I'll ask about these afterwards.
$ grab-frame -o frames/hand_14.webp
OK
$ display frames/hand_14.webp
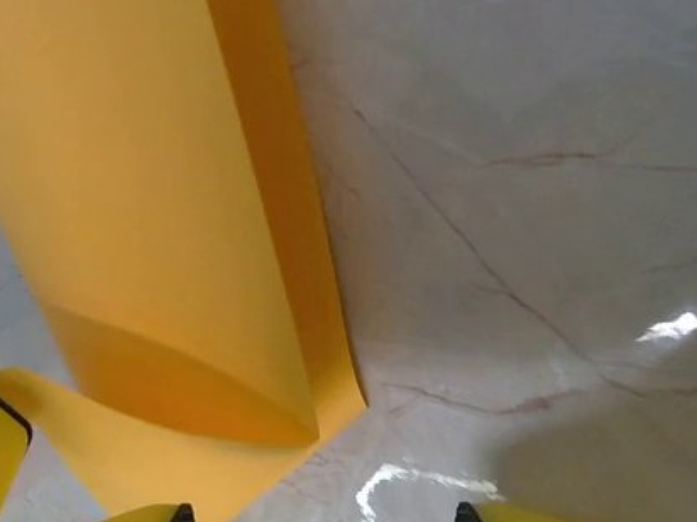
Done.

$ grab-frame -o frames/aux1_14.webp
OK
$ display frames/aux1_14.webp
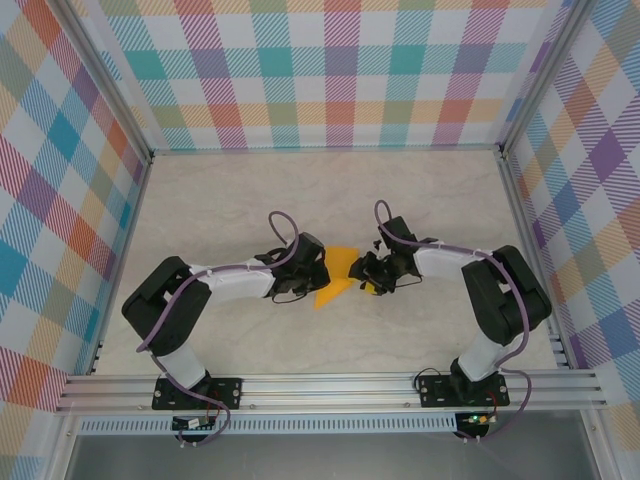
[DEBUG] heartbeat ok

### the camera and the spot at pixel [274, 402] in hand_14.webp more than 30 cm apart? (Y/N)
N.

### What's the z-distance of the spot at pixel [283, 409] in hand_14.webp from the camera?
10.5 cm.

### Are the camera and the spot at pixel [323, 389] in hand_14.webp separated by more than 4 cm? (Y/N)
Y.

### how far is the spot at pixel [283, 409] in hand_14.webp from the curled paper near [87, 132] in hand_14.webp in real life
5.4 cm.

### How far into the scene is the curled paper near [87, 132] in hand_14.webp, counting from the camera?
10.3 cm.

